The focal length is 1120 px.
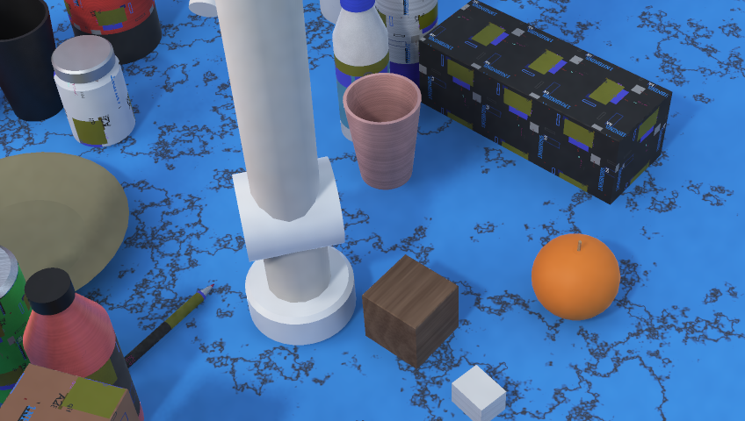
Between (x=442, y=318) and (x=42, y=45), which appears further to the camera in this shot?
(x=42, y=45)

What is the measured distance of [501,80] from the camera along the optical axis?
0.990m

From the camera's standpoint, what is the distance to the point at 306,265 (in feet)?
2.803

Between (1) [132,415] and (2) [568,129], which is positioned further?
(2) [568,129]

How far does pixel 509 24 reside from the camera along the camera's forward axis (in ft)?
3.421

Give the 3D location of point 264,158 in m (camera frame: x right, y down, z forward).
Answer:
(-0.072, -0.035, 0.750)

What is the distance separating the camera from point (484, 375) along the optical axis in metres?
0.841

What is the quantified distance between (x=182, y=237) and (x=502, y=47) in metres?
0.334

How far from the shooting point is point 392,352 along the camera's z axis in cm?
88.6

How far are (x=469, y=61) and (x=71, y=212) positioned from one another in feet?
1.252

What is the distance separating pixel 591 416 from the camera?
83.9 cm

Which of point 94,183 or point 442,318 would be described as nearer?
point 442,318

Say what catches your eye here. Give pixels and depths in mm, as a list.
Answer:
- jar (93, 90): 1013 mm
- pen (166, 326): 908 mm

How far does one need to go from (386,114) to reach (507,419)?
1.016 feet

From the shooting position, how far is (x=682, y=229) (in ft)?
3.155

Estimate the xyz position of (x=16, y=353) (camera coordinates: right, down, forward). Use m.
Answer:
(-0.264, 0.106, 0.834)

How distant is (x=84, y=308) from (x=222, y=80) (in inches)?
16.70

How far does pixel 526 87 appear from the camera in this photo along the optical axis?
981 mm
